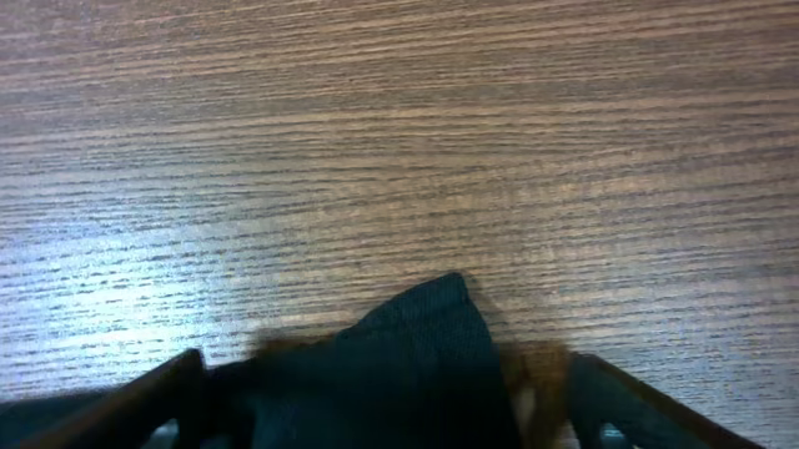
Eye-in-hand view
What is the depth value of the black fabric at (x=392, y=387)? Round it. 10 centimetres
